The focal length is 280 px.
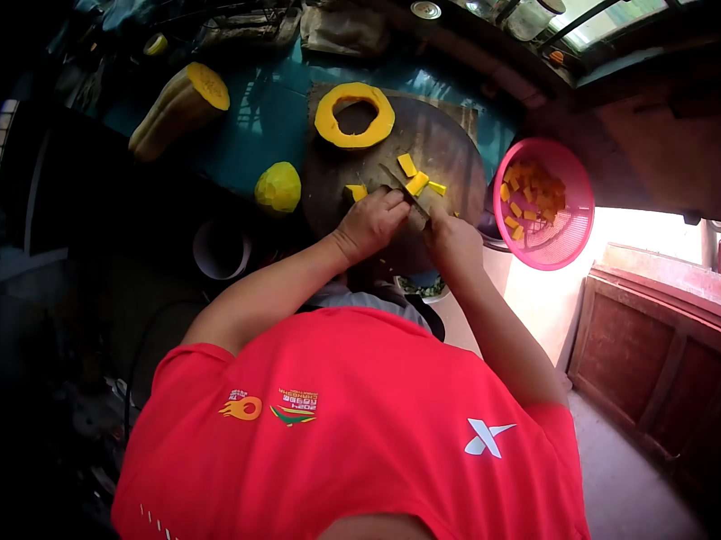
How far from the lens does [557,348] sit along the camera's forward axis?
1358 millimetres

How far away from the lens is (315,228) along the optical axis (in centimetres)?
49.4

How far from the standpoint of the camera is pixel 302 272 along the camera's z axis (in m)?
0.361

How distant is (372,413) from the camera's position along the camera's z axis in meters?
0.182

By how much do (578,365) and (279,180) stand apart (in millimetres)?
1917

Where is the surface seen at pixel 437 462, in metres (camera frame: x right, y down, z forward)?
(0.049, 0.131, 0.149)

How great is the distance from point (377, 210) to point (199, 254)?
89.5 cm

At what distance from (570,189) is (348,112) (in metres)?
0.619

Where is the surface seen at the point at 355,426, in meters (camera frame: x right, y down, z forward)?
(-0.006, 0.110, 0.172)

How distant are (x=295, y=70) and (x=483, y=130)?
0.415 m

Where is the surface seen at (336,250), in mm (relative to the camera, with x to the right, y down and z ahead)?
(-35, -29, 399)

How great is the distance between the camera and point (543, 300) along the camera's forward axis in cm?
147.5

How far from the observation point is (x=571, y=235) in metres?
0.569

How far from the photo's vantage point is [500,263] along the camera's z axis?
1.209 meters

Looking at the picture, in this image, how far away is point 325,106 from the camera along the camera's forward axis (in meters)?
0.416

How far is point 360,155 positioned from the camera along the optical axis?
464mm

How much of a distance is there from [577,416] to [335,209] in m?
1.885
